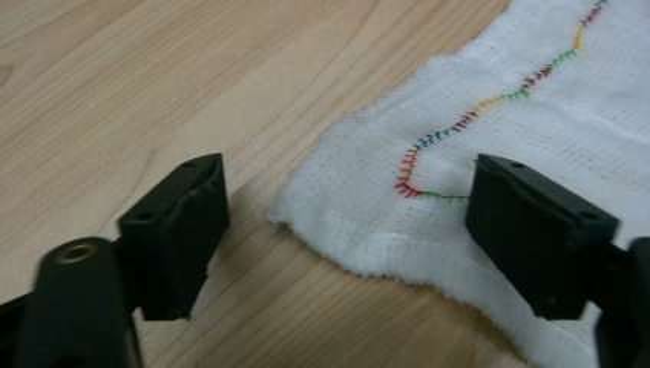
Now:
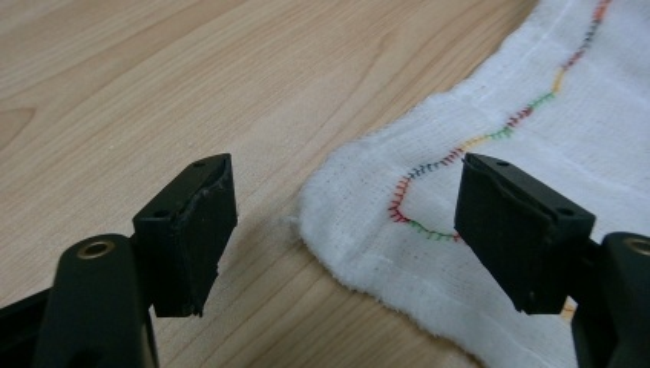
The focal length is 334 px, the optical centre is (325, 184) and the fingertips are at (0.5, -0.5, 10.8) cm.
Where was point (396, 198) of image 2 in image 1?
[403, 174]
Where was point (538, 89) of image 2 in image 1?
[557, 47]
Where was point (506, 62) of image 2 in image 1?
[517, 21]
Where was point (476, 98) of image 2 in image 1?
[485, 61]
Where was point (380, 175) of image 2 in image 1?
[382, 152]
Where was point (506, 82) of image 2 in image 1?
[519, 41]
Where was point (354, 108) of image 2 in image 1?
[352, 57]
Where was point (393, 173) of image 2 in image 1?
[397, 148]
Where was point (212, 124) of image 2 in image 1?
[198, 79]
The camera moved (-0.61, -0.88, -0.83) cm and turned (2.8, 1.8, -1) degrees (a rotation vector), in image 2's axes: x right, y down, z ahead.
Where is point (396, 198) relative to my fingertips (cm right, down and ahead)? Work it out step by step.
In image 1: (403, 174)
Lens distortion: small
Corrected for the turn = (403, 174) rotated by (-2.8, -1.8, 1) degrees = (392, 192)
Parallax in y = 192 - 198 = -6 px, too small to triangulate
Depth by eye ≈ 12.0 cm
Right of the camera = (x - centre x) × depth / focal length = (396 - 325) × 12.0 / 334 = 2.6 cm
Down from the camera = (y - centre y) × depth / focal length = (198 - 184) × 12.0 / 334 = 0.5 cm
From the fingertips = (right, down, depth) - fingertips = (2.6, 0.5, 12.0) - (0.5, -0.5, 10.8) = (2.1, 1.0, 1.2) cm
Between the fingers? maybe
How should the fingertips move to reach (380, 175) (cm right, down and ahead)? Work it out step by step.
In image 1: (382, 152)
Lens distortion: small
Corrected for the turn = (382, 152) rotated by (-2.8, -1.8, 1) degrees = (371, 169)
Parallax in x = 371 - 380 = -9 px, too small to triangulate
Depth by eye ≈ 12.3 cm
Right of the camera = (x - centre x) × depth / focal length = (380 - 325) × 12.3 / 334 = 2.0 cm
Down from the camera = (y - centre y) × depth / focal length = (175 - 184) × 12.3 / 334 = -0.3 cm
From the fingertips = (right, down, depth) - fingertips = (2.0, -0.3, 12.3) - (0.5, -0.5, 10.8) = (1.5, 0.2, 1.5) cm
Between the fingers? maybe
